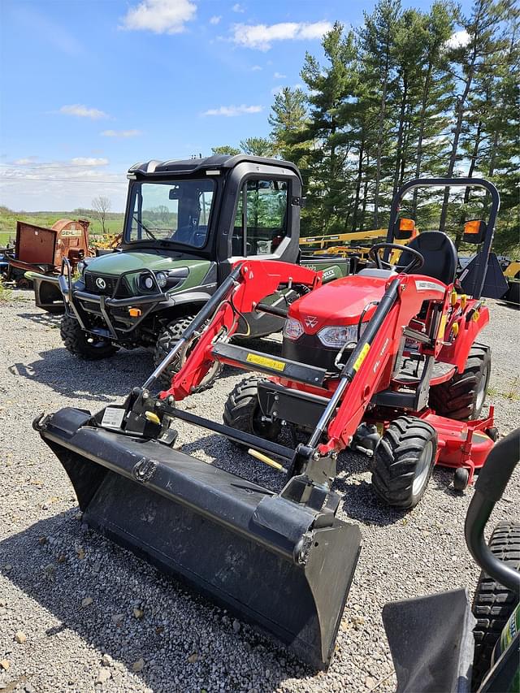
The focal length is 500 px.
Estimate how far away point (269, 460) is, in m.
2.832
